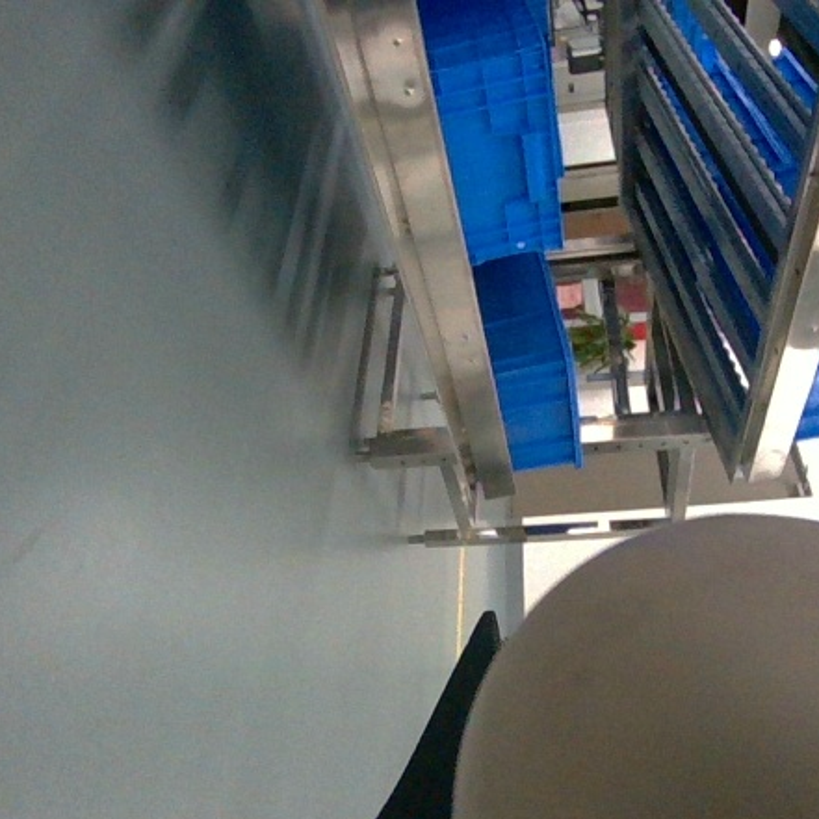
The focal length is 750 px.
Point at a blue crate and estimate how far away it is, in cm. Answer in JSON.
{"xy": [532, 357], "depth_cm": 131.6}
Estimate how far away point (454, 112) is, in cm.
95.3
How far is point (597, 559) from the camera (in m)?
0.10
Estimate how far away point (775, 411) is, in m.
1.32
